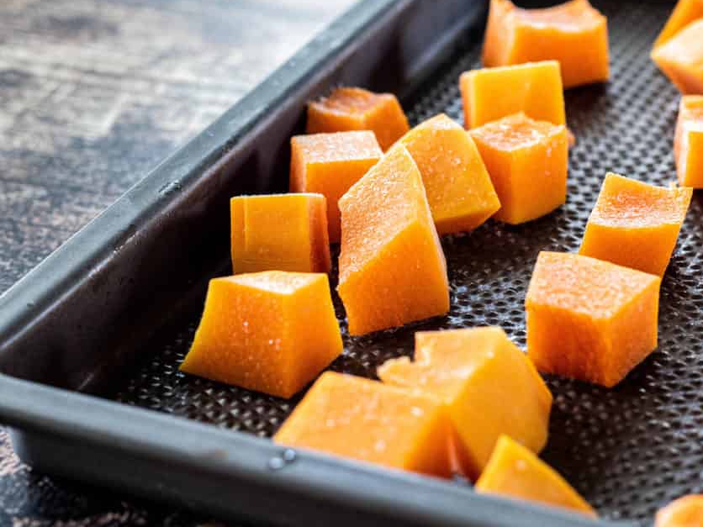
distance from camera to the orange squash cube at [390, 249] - 0.439 m
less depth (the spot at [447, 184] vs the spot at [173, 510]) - The spot at [173, 510]
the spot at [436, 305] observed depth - 0.448 m
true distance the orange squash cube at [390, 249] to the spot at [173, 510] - 0.076 m
